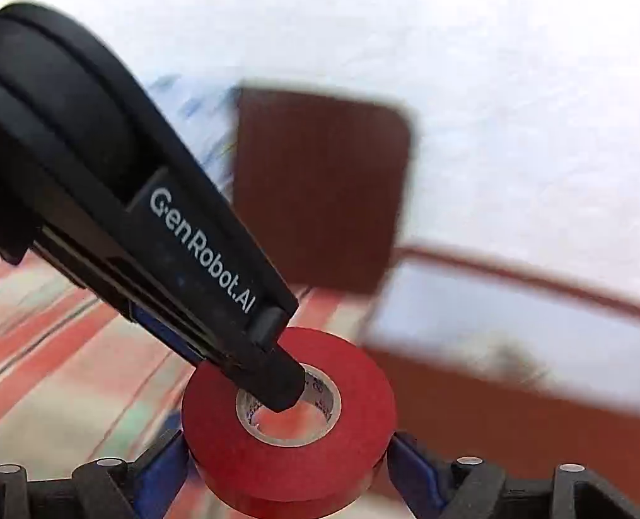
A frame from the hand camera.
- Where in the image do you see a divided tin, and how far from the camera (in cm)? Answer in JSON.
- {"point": null, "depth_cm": null}
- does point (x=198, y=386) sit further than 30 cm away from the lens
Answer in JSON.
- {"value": false}
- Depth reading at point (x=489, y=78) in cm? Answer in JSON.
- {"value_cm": 51.1}
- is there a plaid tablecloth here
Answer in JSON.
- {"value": true}
